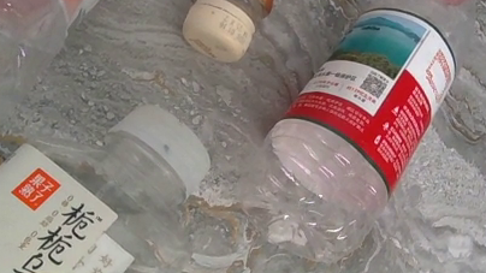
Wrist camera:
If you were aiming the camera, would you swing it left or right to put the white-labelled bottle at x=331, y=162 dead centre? Right
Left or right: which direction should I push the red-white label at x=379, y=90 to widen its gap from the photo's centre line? Right
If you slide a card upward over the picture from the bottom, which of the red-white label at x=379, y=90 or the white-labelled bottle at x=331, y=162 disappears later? The red-white label
